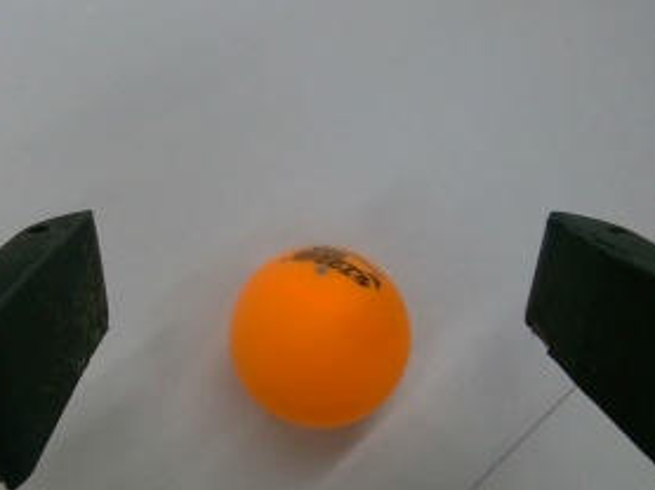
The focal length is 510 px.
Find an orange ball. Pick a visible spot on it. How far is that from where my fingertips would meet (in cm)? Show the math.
Where the fingertips would meet: pixel (307, 260), depth: about 10.8 cm
Orange ball: pixel (319, 338), depth: about 9.7 cm
Ahead = object depth - fingertip depth = 9.7 - 10.8 = -1.1 cm
Right of the fingertips: about 0.2 cm
Down from the fingertips: about 1.5 cm
Distance = sqrt(ahead^2 + right^2 + down^2) = sqrt((-1.1)^2 + 0.2^2 + 1.5^2) = 1.9 cm
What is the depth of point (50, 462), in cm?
11.7
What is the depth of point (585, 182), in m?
0.163
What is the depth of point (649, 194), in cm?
16.5
